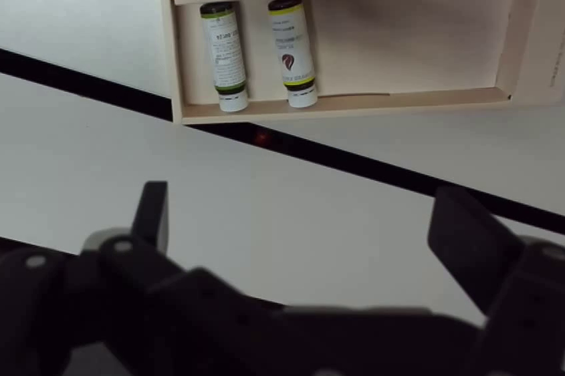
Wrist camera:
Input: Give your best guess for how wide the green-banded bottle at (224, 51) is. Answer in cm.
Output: approximately 2.3 centimeters
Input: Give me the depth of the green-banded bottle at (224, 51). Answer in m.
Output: approximately 0.343 meters
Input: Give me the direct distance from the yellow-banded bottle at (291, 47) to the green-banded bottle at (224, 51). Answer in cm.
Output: approximately 4.7 centimeters
